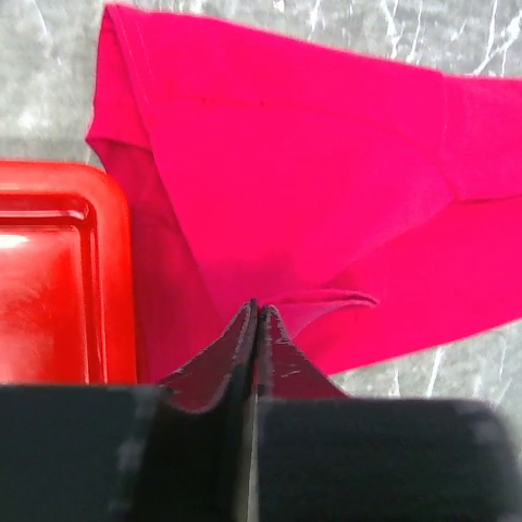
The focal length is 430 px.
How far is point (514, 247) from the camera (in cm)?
36.8
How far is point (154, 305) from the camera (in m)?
0.25
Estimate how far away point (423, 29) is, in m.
0.33
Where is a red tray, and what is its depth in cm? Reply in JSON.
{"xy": [32, 265], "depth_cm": 22.4}
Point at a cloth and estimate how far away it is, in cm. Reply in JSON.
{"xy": [408, 207], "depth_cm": 31.1}
